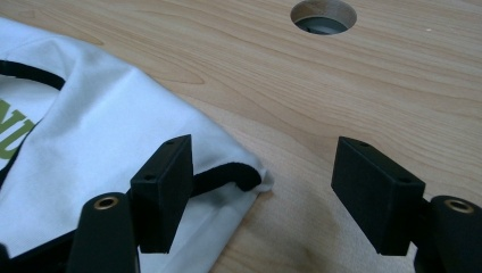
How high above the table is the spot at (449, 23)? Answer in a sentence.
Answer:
It's 0.00 metres up.
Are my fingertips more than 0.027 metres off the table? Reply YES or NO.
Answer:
NO
